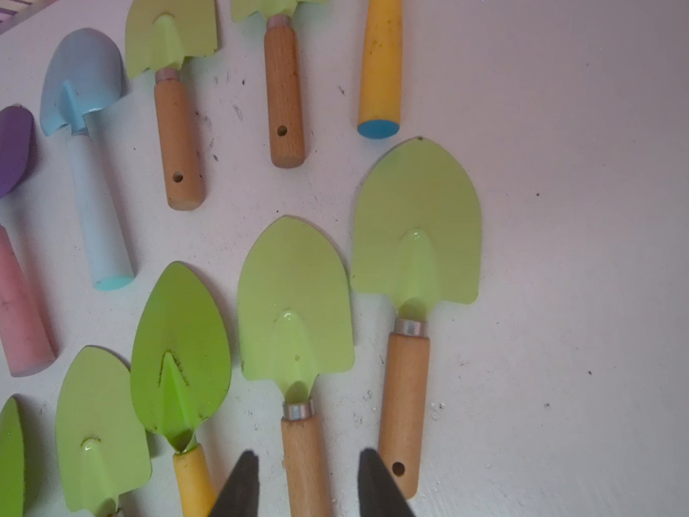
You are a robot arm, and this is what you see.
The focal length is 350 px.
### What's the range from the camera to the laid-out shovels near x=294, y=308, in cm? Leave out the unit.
21.4

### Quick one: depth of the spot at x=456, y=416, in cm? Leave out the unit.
20.4

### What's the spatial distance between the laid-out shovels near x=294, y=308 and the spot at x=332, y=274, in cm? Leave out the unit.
3.1

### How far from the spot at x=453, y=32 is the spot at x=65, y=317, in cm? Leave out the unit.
32.7

